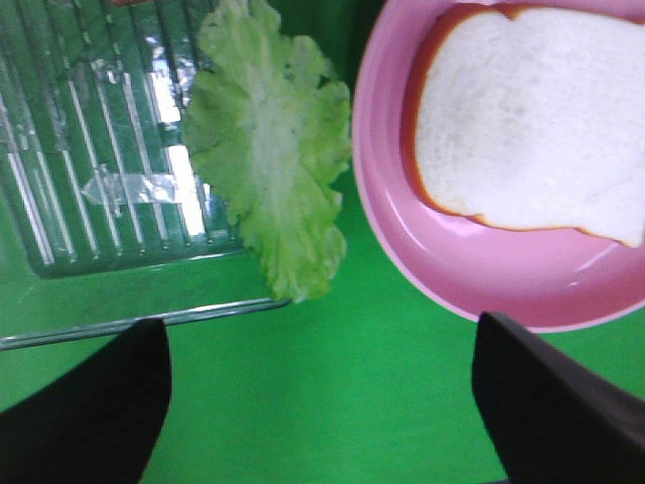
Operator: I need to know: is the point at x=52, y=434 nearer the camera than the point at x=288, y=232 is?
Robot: yes
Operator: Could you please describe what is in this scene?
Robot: A pink plate holding white bread with a brown crust sits on a green surface at the upper right. To its left, a leaf of lettuce lies partly over a clear, ridged tray or container. Two dark, blurry shapes, likely the gripper's fingers, appear at the lower left and lower right.
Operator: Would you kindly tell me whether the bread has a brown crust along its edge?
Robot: Yes, the bread has a brown crust along its edge.
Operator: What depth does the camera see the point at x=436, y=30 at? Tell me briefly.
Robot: It's roughly 8.6 inches from the lens.
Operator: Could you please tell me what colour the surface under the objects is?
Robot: Green
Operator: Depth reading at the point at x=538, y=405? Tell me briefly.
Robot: Roughly 3.6 inches from the viewpoint.
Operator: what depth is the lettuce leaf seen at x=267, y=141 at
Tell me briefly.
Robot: I'd say 7.3 inches.
